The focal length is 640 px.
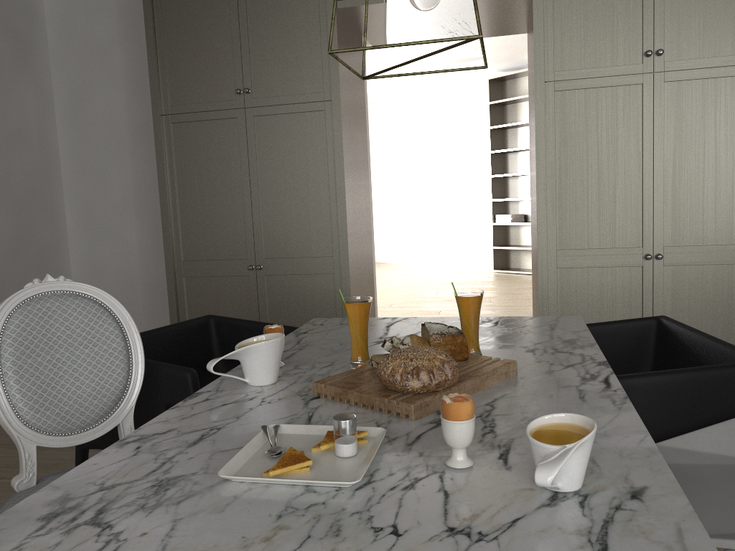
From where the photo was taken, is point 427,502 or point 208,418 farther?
point 208,418

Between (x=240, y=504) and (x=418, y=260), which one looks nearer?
(x=240, y=504)

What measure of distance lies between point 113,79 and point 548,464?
13.2ft

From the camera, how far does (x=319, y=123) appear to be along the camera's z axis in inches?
128

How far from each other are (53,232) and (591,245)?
10.8 feet

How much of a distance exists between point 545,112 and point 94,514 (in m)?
2.72

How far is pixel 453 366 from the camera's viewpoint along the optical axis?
118 cm

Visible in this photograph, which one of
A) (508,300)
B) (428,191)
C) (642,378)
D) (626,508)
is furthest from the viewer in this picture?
(428,191)

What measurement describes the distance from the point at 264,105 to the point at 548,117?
1.43 m

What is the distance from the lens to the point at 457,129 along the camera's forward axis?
8674 mm

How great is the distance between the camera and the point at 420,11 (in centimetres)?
151

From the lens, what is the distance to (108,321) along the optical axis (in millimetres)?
1565

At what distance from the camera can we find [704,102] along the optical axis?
9.41 ft

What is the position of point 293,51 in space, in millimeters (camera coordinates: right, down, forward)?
(-379, -1145, 3248)

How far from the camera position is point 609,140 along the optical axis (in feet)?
9.76

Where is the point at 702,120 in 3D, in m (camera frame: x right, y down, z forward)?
(1.51, -0.70, 2.88)

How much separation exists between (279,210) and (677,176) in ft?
6.39

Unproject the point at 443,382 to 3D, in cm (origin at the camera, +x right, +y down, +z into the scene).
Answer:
(14, 19, 116)

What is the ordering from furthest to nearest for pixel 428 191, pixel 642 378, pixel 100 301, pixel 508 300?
pixel 428 191 > pixel 508 300 > pixel 100 301 > pixel 642 378

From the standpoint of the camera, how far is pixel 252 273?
344 centimetres

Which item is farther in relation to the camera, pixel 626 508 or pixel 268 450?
pixel 268 450

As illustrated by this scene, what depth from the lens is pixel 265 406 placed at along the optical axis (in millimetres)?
1237

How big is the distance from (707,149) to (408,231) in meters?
6.80
